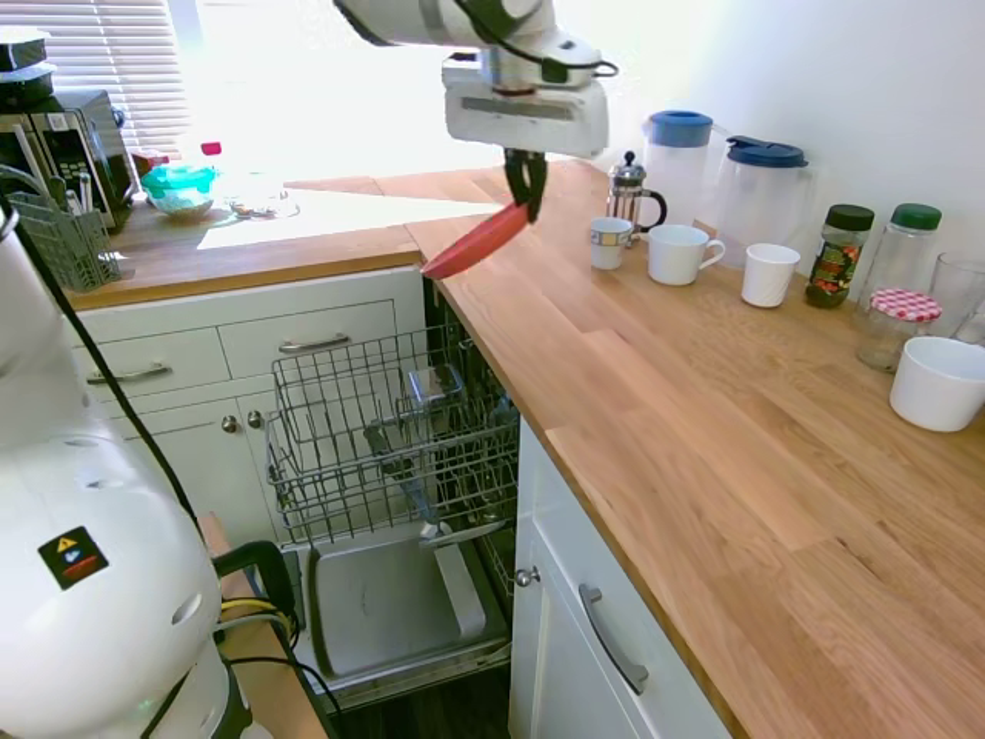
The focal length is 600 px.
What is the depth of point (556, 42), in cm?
59.3
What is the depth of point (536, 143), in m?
0.660
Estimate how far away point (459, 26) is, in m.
0.504
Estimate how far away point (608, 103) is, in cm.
61.9
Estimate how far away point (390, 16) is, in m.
0.528
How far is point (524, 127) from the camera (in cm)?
65.6
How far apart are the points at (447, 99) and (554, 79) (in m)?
0.153
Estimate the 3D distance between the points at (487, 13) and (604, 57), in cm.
16.4
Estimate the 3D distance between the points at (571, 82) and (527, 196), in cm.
15.8
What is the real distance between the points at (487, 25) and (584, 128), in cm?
16.0
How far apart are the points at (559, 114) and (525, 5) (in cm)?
13.0
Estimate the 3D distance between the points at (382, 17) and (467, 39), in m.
0.083
